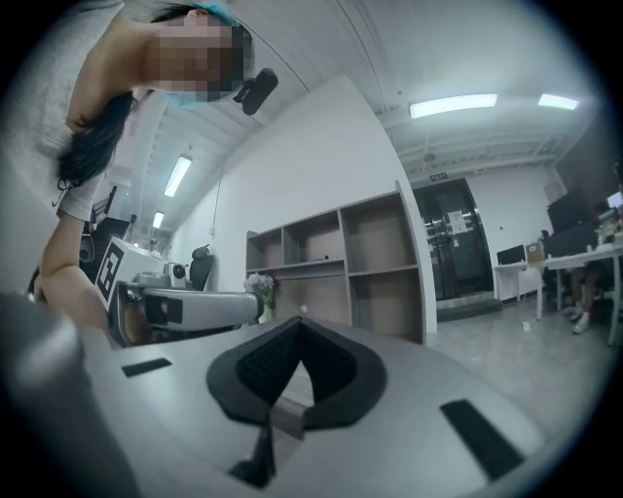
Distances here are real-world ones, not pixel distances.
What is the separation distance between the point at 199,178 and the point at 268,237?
8.198ft

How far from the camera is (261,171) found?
123.5 centimetres

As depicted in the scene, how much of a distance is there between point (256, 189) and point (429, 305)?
1.440m

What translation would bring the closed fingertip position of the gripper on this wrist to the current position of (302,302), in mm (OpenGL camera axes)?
(-34, -249, -683)

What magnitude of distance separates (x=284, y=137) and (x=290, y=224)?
99.4cm

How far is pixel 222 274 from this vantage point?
1344mm

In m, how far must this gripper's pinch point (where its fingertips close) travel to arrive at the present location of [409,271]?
0.590

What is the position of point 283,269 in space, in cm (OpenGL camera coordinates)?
(-13.9, -11.8, -77.6)

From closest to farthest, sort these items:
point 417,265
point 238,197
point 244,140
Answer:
1. point 417,265
2. point 238,197
3. point 244,140

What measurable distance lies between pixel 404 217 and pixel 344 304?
47.1 cm

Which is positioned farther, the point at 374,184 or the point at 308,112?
the point at 308,112

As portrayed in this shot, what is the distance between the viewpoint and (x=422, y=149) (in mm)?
1745

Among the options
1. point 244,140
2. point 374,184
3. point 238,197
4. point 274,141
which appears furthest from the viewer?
point 244,140

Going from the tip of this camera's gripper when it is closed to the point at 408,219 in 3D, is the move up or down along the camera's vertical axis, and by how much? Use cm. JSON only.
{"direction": "up", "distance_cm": 15.7}

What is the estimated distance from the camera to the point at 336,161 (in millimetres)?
815

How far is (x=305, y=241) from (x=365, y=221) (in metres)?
0.352

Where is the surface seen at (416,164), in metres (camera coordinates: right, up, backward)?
(1.939, 1.517, -2.111)

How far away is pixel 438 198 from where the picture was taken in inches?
99.66

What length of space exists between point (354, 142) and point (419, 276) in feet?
2.715

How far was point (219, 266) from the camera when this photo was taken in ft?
4.605

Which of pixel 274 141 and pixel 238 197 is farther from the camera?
pixel 238 197

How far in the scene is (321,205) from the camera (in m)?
0.825

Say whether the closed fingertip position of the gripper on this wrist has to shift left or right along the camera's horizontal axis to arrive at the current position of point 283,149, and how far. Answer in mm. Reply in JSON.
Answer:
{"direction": "left", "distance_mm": 215}

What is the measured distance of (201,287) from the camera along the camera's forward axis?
1277 mm

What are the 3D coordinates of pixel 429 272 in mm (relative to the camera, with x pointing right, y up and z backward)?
(485, -100, -491)

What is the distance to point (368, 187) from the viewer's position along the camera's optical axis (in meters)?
0.692

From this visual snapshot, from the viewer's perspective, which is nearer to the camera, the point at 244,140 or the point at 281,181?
the point at 281,181
